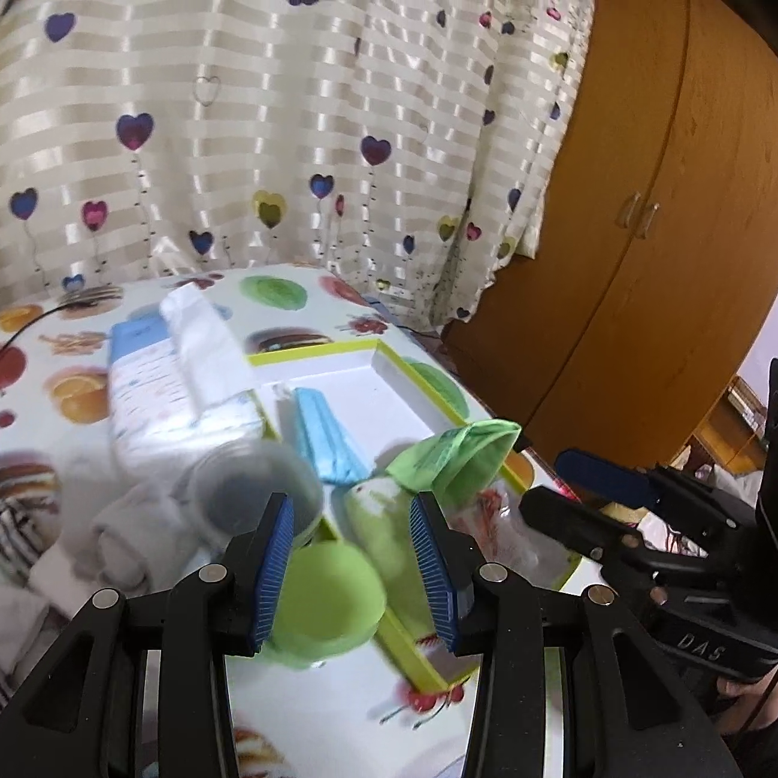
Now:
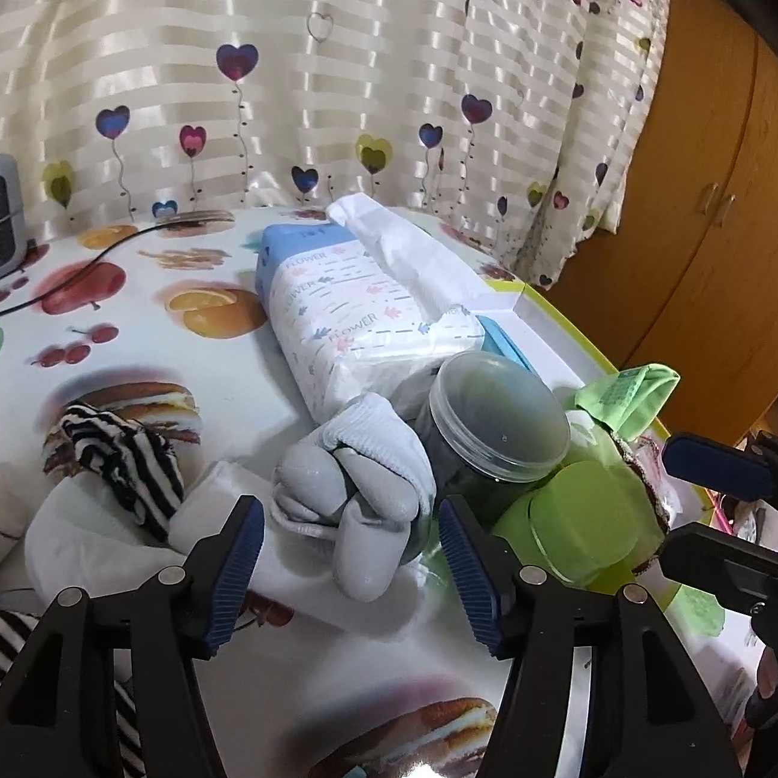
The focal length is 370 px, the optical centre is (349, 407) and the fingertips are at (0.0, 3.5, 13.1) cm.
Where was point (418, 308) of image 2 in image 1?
[189, 408]
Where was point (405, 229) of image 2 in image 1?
[207, 323]
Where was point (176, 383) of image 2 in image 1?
[48, 464]
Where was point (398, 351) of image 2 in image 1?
[171, 446]
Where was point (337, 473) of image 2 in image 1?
[96, 549]
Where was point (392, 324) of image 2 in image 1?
[164, 425]
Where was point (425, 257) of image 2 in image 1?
[204, 356]
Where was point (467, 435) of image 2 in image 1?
[205, 520]
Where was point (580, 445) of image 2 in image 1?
[374, 515]
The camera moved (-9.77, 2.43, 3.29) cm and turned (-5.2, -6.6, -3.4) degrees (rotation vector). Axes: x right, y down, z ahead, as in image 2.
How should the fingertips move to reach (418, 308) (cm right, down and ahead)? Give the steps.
In image 1: (189, 408)
Lens distortion: too large to triangulate
Estimated depth ≈ 16.7 cm
Right of the camera ≈ 3.3 cm
Down from the camera ≈ -4.6 cm
From the fingertips = (right, down, depth) - fingertips = (3.3, -4.6, 16.7) - (0.0, 3.5, 13.1) = (3.3, -8.1, 3.6) cm
Would closing now pinch that exact spot? no
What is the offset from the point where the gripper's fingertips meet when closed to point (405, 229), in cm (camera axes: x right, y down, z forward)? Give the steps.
In image 1: (207, 323)
Lens distortion: too large to triangulate
Estimated depth ≈ 20.3 cm
Right of the camera ≈ 3.4 cm
Down from the camera ≈ -10.7 cm
From the fingertips = (right, down, depth) - fingertips = (3.4, -10.7, 20.3) - (0.0, 3.5, 13.1) = (3.4, -14.2, 7.2) cm
Would closing now pinch that exact spot? no
